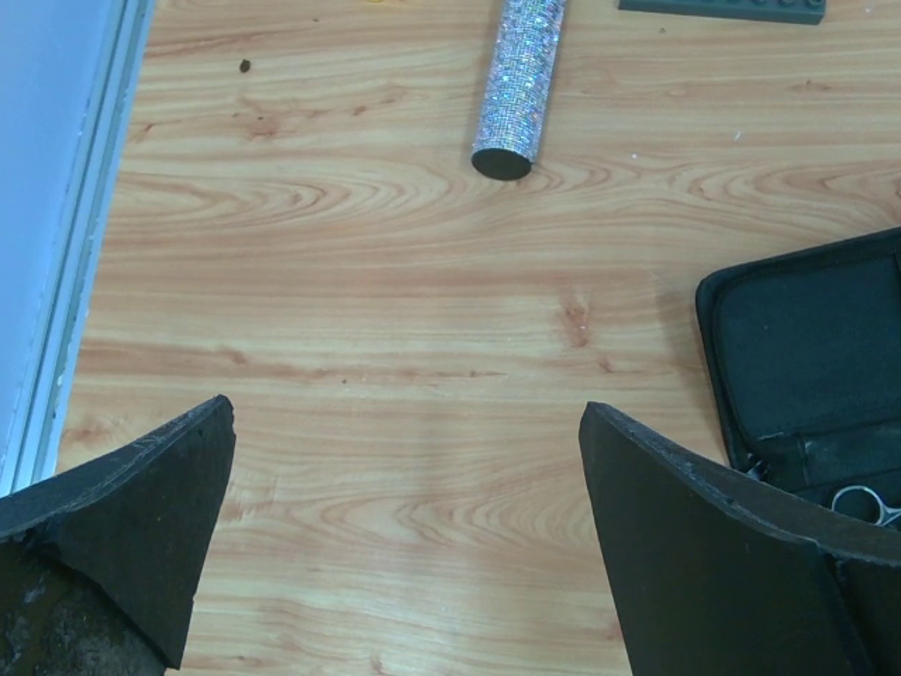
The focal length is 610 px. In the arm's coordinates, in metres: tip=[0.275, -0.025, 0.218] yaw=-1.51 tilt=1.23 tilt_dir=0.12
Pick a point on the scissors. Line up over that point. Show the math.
Scissors: at (884, 507)
Going straight down, the gripper lands at: (464, 492)
Offset right in the picture ≈ 0.210 m
Offset up in the picture ≈ -0.011 m
Picture right, in the arm's axes = (cos(yaw), sin(yaw)) = (cos(-1.51), sin(-1.51)) = (0.061, -0.998)
Picture up, in the arm's axes = (-sin(yaw), cos(yaw)) = (0.998, 0.061)
Move = offset right · picture right + offset up · picture up = 0.210 · (0.061, -0.998) + (-0.011) · (0.998, 0.061) = (0.002, -0.210) m
Goal = tip + move = (0.275, -0.025) + (0.002, -0.210) = (0.277, -0.235) m
Length of the move = √(0.002² + (-0.210)²) = 0.210 m
Lined up before the move (within 0.02 m)? 0.210 ≥ 0.02, so no
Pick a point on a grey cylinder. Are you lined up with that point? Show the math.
Grey cylinder: at (507, 133)
Going straight down, the gripper lands at: (464, 492)
Offset right in the picture ≈ 0.033 m
Offset up in the picture ≈ 0.204 m
Picture right, in the arm's axes = (cos(yaw), sin(yaw)) = (cos(-1.51), sin(-1.51)) = (0.061, -0.998)
Picture up, in the arm's axes = (-sin(yaw), cos(yaw)) = (0.998, 0.061)
Move = offset right · picture right + offset up · picture up = 0.033 · (0.061, -0.998) + 0.204 · (0.998, 0.061) = (0.206, -0.020) m
Goal = tip + move = (0.275, -0.025) + (0.206, -0.020) = (0.481, -0.045) m
Length of the move = √(0.206² + (-0.020)²) = 0.207 m
Lined up (within 0.02 m)? 0.207 ≥ 0.02, so no
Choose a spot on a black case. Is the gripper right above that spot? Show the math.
Black case: at (851, 324)
Going straight down, the gripper lands at: (464, 492)
Offset right in the picture ≈ 0.203 m
Offset up in the picture ≈ 0.080 m
Picture right, in the arm's axes = (cos(yaw), sin(yaw)) = (cos(-1.51), sin(-1.51)) = (0.061, -0.998)
Picture up, in the arm's axes = (-sin(yaw), cos(yaw)) = (0.998, 0.061)
Move = offset right · picture right + offset up · picture up = 0.203 · (0.061, -0.998) + 0.080 · (0.998, 0.061) = (0.092, -0.198) m
Goal = tip + move = (0.275, -0.025) + (0.092, -0.198) = (0.367, -0.223) m
Length of the move = √(0.092² + (-0.198)²) = 0.218 m
Lined up (within 0.02 m)? 0.218 ≥ 0.02, so no
